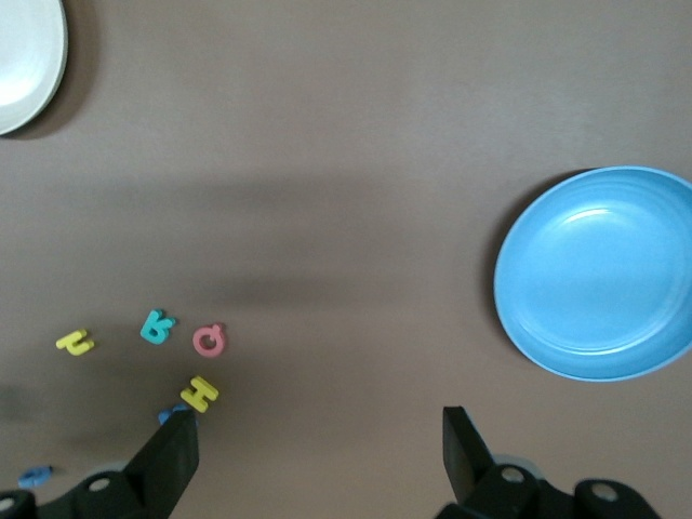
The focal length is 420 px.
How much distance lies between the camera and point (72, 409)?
47.5cm

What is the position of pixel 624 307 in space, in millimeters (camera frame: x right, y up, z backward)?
(260, -44, -391)

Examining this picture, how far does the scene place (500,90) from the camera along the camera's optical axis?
0.364m

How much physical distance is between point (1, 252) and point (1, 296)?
5.0cm

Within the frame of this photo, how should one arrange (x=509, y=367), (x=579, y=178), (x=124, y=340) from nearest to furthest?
1. (x=579, y=178)
2. (x=509, y=367)
3. (x=124, y=340)

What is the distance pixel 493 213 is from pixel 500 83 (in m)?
0.113

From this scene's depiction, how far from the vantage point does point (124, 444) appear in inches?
18.87

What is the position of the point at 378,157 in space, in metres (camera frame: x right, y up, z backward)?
(0.028, 0.096, -0.385)

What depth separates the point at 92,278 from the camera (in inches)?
17.20

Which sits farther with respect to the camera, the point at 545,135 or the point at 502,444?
the point at 502,444

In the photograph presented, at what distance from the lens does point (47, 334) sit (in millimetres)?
457

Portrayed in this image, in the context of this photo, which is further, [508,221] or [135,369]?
[135,369]

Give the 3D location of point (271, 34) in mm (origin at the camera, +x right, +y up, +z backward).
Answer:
(-68, 202, -370)

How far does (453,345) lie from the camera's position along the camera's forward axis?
1.371ft

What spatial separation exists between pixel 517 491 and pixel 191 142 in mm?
392

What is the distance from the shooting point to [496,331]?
41.1 cm

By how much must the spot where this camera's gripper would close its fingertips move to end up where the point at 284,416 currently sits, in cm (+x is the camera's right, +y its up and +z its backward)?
(-5.8, -10.9, -28.9)

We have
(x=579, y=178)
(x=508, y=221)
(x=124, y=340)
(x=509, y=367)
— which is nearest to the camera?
(x=579, y=178)

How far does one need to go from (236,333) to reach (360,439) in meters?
0.176

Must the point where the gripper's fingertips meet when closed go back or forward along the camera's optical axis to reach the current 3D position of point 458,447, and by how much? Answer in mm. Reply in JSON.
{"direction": "back", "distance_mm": 38}

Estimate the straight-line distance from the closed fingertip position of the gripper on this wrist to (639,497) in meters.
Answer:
0.104

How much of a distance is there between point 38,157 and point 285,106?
257 millimetres

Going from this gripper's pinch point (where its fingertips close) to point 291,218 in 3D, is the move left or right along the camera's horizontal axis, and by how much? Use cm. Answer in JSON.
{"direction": "left", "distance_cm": 4.4}

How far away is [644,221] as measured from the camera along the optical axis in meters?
0.371

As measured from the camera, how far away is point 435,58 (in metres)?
0.363

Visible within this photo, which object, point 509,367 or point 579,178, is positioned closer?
point 579,178

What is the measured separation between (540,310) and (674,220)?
138 millimetres
